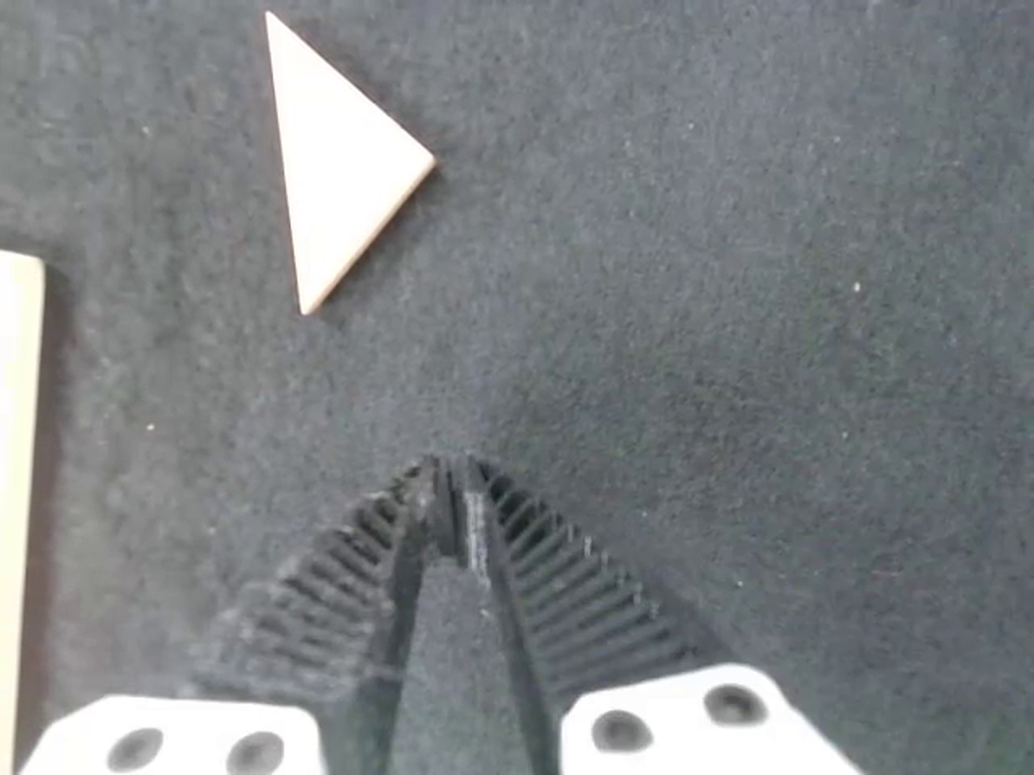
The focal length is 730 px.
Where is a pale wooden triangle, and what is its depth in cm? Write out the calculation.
Pixel: (341, 162)
Edges: (283, 163), (421, 147)
Apparent size = sqrt((421 - 283)^2 + (163 - 147)^2) = 139 px
Actual size ≈ 2.3 cm
Depth = focal length * actual size / apparent size = 730 * 2.3 / 139 = 12.1 cm
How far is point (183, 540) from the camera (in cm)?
13.8
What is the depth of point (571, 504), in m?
0.14
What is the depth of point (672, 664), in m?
0.09
